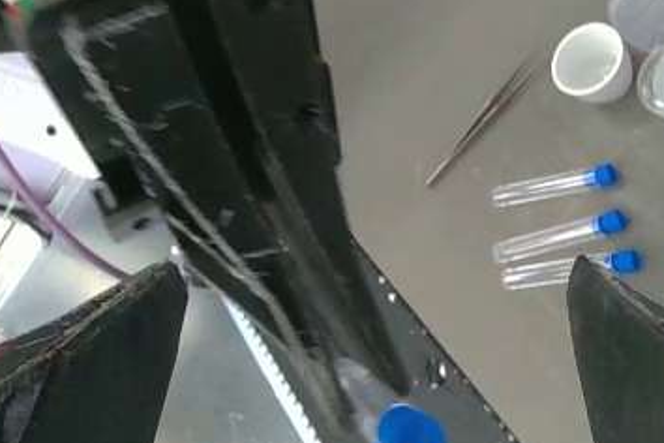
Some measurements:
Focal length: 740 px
<question>How wide is the small white cup at 591,62, so I know how far to open the claw?
1) 4.8 cm
2) 3.2 cm</question>
<answer>1</answer>
<question>dist the funnel at 663,10 to the small white cup at 591,62?
1) 1.8 cm
2) 8.2 cm
3) 5.0 cm
4) 3.0 cm</question>
<answer>3</answer>
